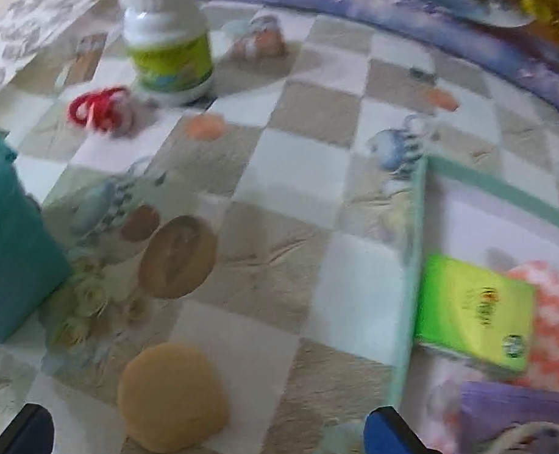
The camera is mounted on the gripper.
distance from camera to the spot at (347, 237), in centimeters?
Answer: 21.6 cm
distance from camera to the spot at (177, 354), in centimeters?
Answer: 15.4 cm
distance from camera to the spot at (138, 385), in centimeters?
Answer: 14.6 cm
distance from camera to the spot at (66, 53), in centimeters?
Answer: 31.0 cm
distance from camera to the spot at (192, 181), in centimeters?
Answer: 23.1 cm
distance from camera to the spot at (369, 267), in centimeters?
Answer: 20.6 cm
please estimate depth for the spot at (166, 126)
In centimeters, please.
Answer: 25.9 cm
Find the real distance, not the image one, between the spot at (66, 53) and the spot at (138, 385). In centimeters, please.
Answer: 33.7 cm
